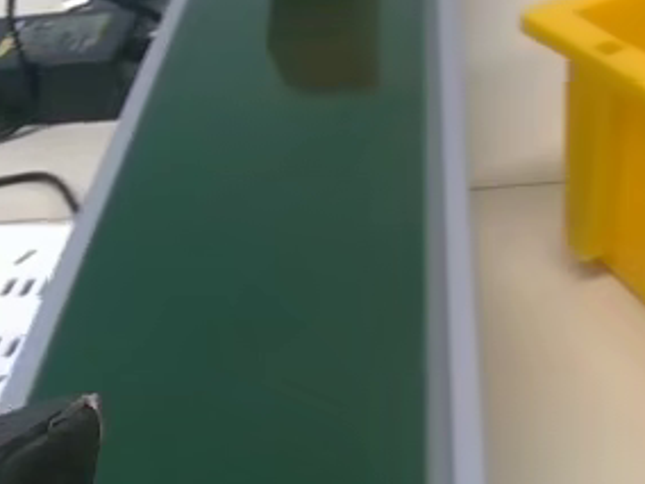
* **the spot at pixel (180, 310) distance from lens:** 7.6 inches.
* **viewer distance to the spot at pixel (212, 210):** 8.7 inches.
* **nearer the camera, the spot at pixel (164, 307) or the spot at pixel (94, 226):** The spot at pixel (164, 307).
* **range the spot at pixel (212, 210) to the spot at pixel (141, 103):** 2.5 inches.
* **distance from camera to the spot at pixel (141, 103):** 10.6 inches.
* **the spot at pixel (239, 198) camera range:** 8.8 inches.
* **the spot at pixel (94, 67) range from camera:** 15.9 inches.
